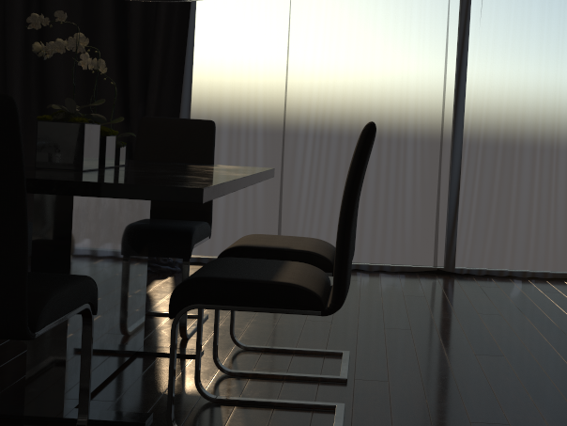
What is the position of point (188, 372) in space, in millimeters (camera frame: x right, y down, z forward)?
(-353, 596, 3194)

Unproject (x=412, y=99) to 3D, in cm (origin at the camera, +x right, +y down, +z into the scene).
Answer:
(89, -78, 562)

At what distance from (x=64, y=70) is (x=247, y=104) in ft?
3.92

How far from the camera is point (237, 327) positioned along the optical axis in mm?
3949

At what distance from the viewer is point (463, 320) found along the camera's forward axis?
4.30 m

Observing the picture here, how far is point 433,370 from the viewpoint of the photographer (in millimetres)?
3323

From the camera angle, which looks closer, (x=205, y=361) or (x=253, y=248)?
(x=253, y=248)

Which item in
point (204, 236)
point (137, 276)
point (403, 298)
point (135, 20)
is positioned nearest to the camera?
point (137, 276)

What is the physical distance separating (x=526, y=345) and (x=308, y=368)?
44.8 inches

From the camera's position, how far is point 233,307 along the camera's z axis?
7.97 ft

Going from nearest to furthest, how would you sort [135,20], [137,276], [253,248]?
[253,248]
[137,276]
[135,20]

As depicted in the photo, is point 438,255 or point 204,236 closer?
point 204,236

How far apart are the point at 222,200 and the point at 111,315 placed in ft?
8.94

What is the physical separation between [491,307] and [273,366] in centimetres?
181

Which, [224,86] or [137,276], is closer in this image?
[137,276]

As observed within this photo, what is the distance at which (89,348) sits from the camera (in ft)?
8.08

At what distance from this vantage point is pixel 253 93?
5611 millimetres

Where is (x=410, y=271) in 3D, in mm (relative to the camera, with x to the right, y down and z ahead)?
(889, 407, 5745)

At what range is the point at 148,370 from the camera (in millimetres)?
3204

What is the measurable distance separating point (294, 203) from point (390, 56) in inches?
47.8

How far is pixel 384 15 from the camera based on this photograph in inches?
218

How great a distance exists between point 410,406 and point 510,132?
10.7 ft

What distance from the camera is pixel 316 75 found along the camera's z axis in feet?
18.4
